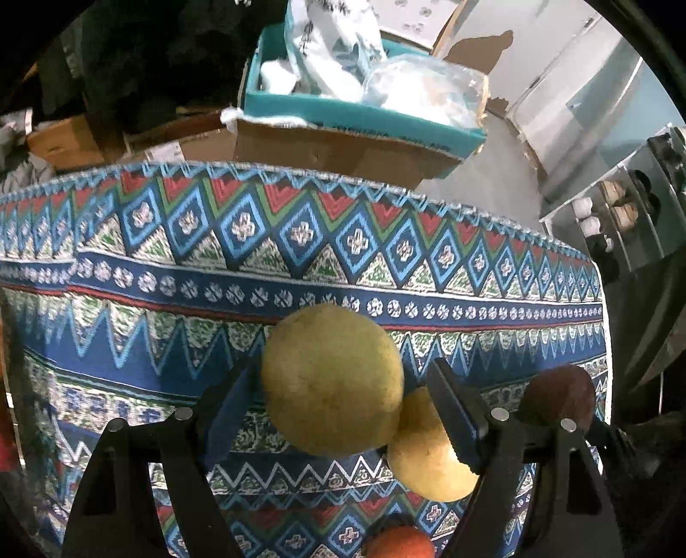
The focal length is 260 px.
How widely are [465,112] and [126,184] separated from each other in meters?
0.415

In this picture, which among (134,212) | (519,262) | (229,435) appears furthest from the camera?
(519,262)

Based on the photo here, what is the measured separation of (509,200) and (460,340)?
102.5cm

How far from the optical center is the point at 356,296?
16.9cm

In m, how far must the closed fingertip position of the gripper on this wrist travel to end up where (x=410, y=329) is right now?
0.068

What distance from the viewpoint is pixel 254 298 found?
5.87 inches

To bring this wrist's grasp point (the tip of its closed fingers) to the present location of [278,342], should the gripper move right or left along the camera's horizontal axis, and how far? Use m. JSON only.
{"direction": "left", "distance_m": 0.024}

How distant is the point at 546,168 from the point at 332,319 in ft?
5.602

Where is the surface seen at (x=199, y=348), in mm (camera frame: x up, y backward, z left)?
(-33, -130, 80)

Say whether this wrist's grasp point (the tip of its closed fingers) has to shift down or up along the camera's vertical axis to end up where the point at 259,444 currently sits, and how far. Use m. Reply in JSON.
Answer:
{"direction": "down", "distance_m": 0.055}

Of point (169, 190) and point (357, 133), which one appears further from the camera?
point (357, 133)

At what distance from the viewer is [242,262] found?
0.150 meters

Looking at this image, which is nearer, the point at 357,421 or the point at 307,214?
the point at 357,421

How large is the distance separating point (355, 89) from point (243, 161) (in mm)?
193

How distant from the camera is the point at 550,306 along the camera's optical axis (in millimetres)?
227

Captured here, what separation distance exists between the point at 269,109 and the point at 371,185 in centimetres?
18.3

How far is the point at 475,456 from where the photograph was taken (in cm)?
6.0

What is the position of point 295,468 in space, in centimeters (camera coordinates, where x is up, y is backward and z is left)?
(-10.8, -13.0, 2.7)

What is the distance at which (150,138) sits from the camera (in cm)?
41.0

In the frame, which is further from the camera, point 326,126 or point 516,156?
point 516,156

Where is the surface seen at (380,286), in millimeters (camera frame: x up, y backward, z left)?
(2, -175, -27)

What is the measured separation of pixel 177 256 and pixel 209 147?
432mm

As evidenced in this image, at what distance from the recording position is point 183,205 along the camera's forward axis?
0.138 metres

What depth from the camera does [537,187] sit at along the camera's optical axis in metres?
1.047

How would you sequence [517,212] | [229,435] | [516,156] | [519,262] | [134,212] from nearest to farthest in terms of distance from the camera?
[229,435]
[134,212]
[519,262]
[517,212]
[516,156]

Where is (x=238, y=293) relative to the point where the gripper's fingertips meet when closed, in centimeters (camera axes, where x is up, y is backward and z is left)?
(3.2, -1.6, 6.0)

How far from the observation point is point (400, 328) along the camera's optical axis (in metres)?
0.175
